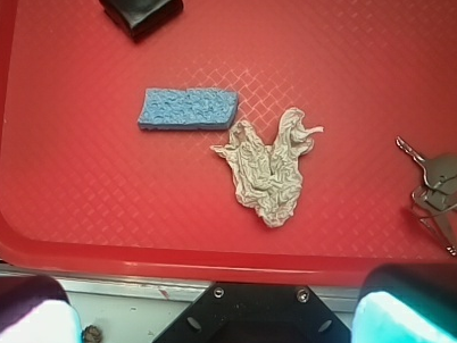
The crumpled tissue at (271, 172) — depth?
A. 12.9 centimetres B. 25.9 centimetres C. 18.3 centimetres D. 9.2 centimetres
B

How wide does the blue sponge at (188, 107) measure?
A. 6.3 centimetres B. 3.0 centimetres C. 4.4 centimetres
B

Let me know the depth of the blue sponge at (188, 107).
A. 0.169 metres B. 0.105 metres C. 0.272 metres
C

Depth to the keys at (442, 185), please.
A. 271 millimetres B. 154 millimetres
A

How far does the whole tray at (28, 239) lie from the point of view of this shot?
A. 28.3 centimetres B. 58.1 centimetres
A

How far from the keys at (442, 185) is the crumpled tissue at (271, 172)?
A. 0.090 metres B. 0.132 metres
B

